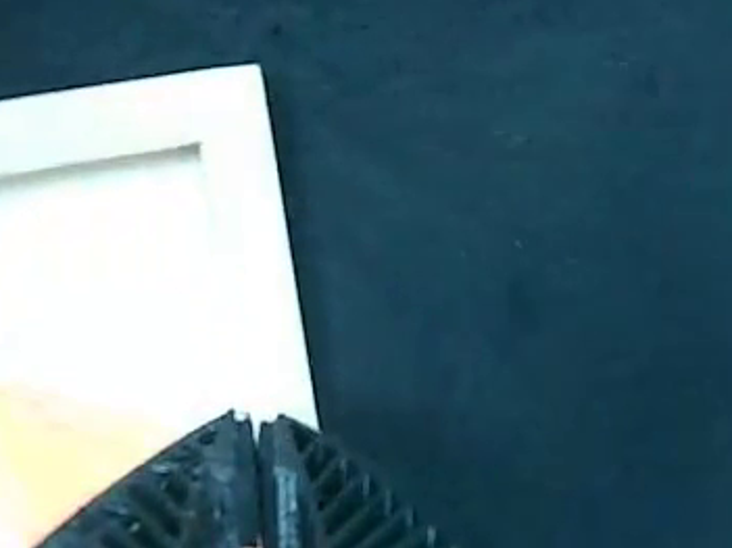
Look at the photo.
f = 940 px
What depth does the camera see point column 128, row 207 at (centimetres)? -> Approx. 14.5 centimetres.
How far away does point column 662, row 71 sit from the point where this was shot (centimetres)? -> Approx. 16.3 centimetres.
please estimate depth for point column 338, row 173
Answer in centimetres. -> Approx. 15.2 centimetres.
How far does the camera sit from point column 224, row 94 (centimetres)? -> Approx. 14.4 centimetres.
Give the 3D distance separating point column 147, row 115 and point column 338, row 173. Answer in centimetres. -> Approx. 3.1 centimetres.
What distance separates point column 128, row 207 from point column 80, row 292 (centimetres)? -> Approx. 1.5 centimetres.
